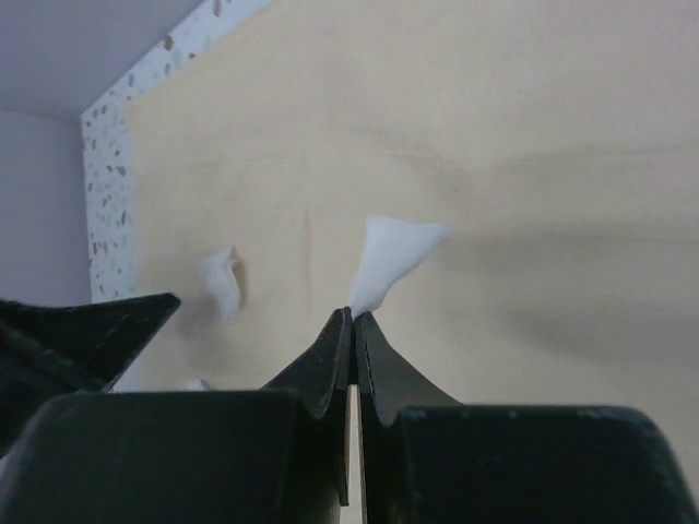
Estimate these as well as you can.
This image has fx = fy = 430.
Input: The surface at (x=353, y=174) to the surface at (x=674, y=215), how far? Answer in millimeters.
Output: 170 mm
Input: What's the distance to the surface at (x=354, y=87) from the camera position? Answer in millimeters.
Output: 273 mm
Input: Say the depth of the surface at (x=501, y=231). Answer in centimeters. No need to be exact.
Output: 21 cm
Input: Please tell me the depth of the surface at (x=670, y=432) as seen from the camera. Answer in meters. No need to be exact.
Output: 0.17 m
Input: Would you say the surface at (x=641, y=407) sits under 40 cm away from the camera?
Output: yep
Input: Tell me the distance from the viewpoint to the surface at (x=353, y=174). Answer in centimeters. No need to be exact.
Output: 27 cm
